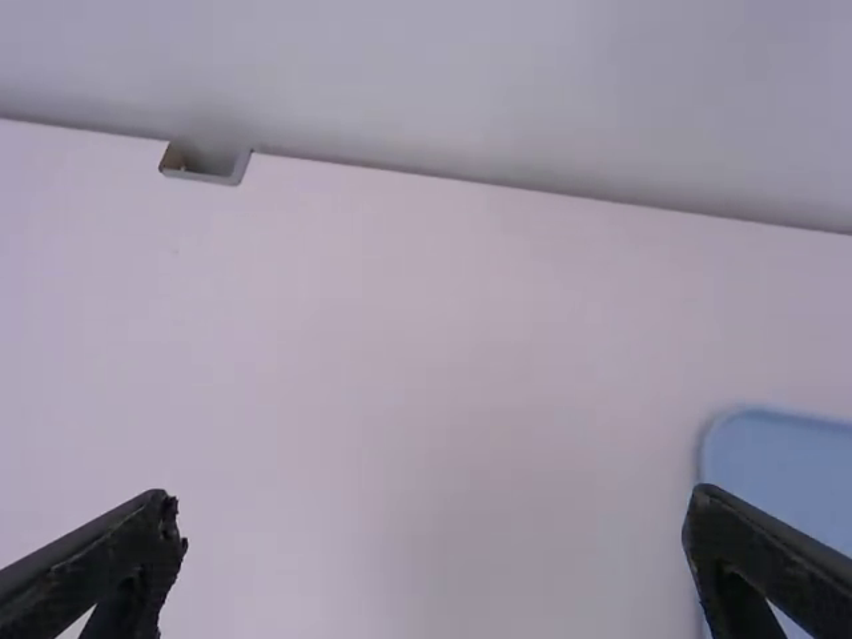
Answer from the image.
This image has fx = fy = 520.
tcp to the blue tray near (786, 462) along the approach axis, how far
16.6 centimetres
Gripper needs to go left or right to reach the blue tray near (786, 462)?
right
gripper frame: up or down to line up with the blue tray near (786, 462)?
down
